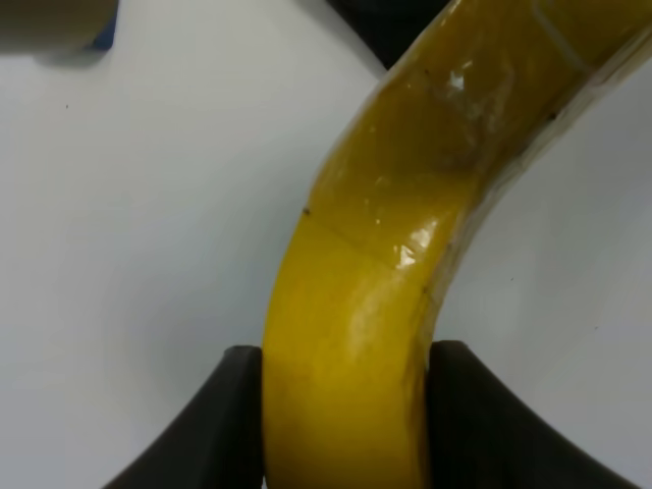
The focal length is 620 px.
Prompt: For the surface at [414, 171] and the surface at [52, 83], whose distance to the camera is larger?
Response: the surface at [52, 83]

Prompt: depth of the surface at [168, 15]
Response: roughly 36.5 centimeters

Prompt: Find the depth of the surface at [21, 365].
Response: roughly 40.9 centimeters

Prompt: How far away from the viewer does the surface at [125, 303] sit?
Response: roughly 37.9 centimeters

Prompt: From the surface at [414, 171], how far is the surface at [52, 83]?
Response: roughly 36.4 centimeters

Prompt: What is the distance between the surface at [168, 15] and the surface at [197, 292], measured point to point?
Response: roughly 16.2 centimeters

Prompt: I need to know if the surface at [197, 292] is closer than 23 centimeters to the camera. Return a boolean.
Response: false

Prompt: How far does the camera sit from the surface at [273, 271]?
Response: roughly 34.4 centimeters

